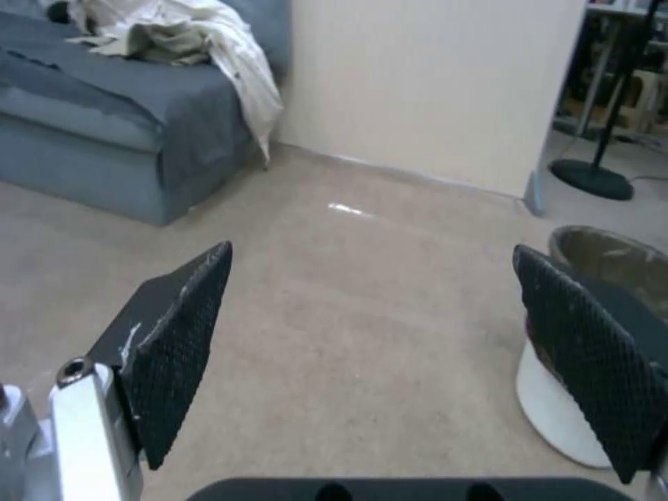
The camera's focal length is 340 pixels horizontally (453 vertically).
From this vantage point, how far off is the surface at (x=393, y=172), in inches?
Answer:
61.6 in from the camera.
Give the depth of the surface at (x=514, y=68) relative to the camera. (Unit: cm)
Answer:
About 139.1 cm.
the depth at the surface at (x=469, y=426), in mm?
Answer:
The camera is 618 mm from the surface at (x=469, y=426).
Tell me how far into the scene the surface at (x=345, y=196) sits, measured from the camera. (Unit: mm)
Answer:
The surface at (x=345, y=196) sits about 1297 mm away.
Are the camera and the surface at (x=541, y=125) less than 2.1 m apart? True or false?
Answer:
True
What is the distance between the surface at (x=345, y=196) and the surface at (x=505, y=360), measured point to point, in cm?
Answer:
Approximately 72.0 cm.
